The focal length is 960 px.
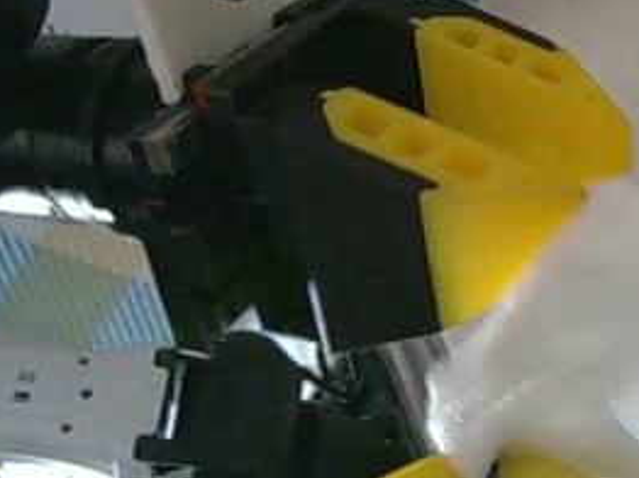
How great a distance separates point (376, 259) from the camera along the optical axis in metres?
0.205

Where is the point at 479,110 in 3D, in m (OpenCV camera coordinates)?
(0.041, -0.033, 0.243)

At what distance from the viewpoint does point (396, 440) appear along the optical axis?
0.572 m

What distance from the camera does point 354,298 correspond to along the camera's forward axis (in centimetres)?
21.4

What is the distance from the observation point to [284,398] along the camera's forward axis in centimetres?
51.0

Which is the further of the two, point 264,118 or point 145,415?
point 145,415

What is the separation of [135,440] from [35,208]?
228 mm

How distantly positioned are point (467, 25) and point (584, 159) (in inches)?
1.90

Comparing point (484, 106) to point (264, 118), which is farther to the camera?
point (484, 106)

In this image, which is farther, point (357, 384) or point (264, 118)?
point (357, 384)

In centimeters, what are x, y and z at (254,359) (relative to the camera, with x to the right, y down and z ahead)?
(-3.2, 6.2, 51.7)

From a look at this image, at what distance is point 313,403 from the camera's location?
536mm

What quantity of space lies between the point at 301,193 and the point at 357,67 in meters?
0.063

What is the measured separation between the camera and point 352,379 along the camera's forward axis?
625mm

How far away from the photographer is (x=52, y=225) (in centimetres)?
80.0

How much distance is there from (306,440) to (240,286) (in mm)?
297

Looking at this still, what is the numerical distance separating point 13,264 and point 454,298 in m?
0.664

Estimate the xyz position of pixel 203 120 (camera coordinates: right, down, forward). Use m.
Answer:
(-0.025, -0.027, 0.219)

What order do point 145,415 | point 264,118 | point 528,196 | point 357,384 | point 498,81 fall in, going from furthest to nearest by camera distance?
point 357,384 > point 145,415 > point 498,81 > point 264,118 > point 528,196

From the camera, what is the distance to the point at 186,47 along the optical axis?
22.9cm

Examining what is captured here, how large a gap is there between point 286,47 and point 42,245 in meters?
0.614

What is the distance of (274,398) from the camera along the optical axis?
0.508 metres

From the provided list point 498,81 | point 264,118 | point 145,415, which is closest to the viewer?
point 264,118
